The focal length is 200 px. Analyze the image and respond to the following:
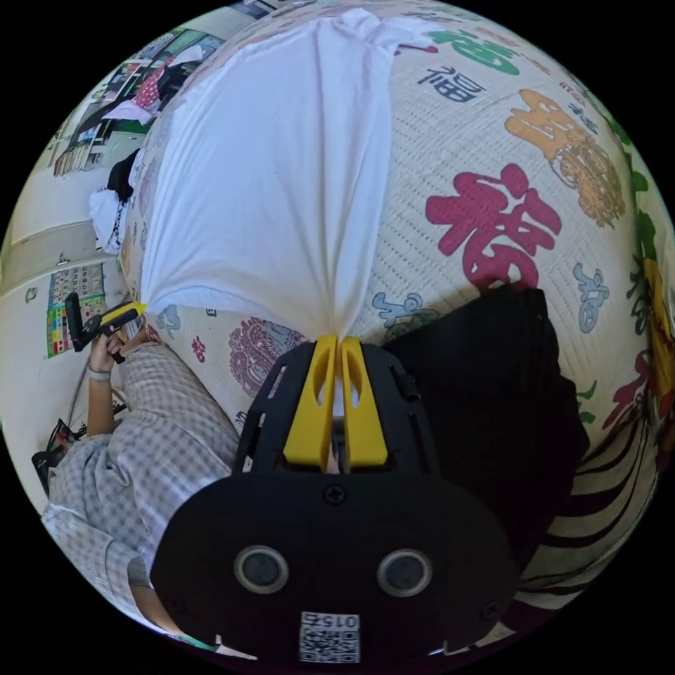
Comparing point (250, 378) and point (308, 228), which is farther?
point (250, 378)

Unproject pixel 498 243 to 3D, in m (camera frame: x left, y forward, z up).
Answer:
(-0.132, 0.118, 0.082)

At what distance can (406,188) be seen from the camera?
13.1 cm

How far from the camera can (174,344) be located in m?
0.348

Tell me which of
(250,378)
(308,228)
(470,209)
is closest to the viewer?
(470,209)

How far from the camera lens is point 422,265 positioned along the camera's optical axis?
0.485ft

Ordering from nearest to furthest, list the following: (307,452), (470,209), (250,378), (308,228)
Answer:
(307,452), (470,209), (308,228), (250,378)

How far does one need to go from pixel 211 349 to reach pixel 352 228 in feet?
0.935

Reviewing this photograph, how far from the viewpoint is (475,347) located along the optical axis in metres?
0.140

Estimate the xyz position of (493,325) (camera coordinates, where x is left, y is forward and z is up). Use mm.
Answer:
(-126, 130, 14)

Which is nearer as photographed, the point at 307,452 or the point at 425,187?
the point at 307,452

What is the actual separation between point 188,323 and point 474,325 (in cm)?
41.2

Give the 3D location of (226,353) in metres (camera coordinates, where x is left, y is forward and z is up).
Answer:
(0.173, 0.276, -0.015)

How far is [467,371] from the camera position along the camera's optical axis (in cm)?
14.6

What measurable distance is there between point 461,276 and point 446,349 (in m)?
0.062

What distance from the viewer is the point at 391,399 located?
78 mm

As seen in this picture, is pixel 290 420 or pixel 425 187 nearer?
pixel 290 420

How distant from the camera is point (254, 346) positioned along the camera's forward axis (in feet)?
0.804

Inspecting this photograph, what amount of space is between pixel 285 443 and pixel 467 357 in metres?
0.152

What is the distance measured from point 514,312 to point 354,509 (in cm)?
17.1

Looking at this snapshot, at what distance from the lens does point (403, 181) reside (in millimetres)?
129

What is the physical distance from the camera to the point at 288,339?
0.221 m

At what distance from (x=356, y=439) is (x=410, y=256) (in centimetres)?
14.6
